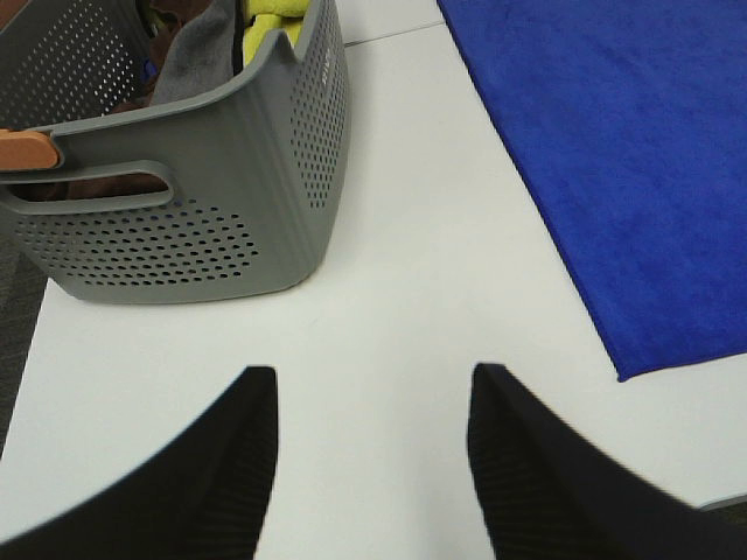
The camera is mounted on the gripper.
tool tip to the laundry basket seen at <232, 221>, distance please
29.7cm
